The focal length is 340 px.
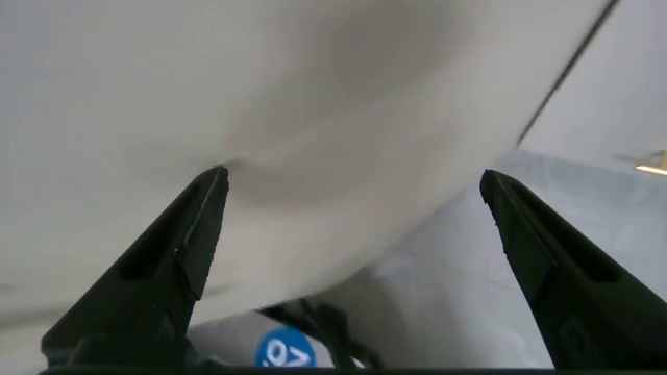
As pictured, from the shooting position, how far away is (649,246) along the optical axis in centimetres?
55.3

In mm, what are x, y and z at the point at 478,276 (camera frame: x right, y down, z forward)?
(266, 163, 618)

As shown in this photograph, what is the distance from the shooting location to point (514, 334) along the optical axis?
0.586m

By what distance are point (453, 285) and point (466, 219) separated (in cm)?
12.6

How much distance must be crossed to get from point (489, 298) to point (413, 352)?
0.567 feet

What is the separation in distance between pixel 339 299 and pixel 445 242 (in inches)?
9.47

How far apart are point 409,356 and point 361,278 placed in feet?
0.549

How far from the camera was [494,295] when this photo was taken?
60.5cm

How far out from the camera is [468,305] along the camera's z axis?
61.6cm

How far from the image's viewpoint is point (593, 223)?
58.3 cm

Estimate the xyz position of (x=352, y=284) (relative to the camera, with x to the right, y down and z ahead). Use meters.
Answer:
(0.041, 0.199, 0.691)

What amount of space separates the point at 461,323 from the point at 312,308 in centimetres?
27.2

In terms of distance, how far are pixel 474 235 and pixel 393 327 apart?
0.233 meters

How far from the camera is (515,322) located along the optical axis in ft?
1.930

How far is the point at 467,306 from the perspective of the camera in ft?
2.021

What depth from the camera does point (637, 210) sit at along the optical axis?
567 mm

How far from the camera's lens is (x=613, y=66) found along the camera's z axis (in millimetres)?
259

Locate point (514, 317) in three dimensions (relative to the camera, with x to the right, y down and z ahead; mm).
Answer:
(317, 227, 590)
